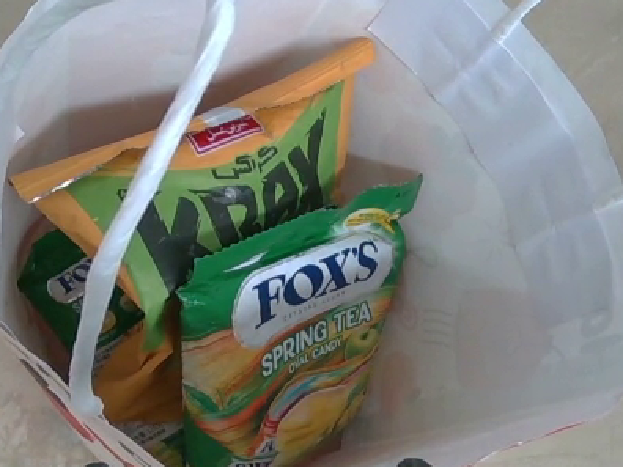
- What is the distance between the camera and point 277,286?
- 25.3 cm, roughly.
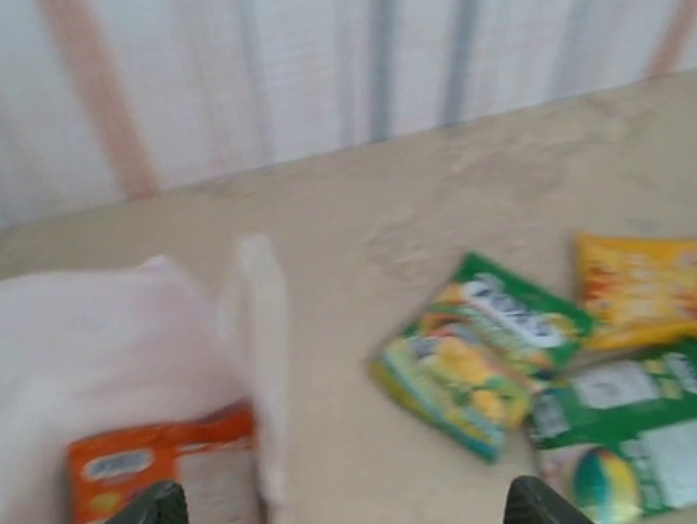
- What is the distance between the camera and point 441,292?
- 59.8 cm, roughly.
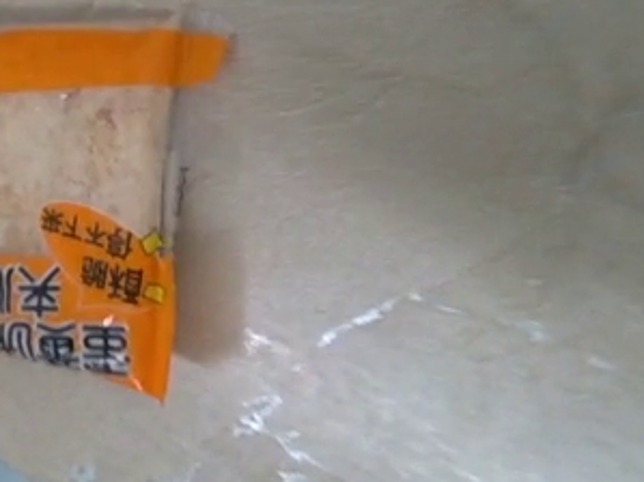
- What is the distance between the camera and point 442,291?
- 16.9 cm, roughly.
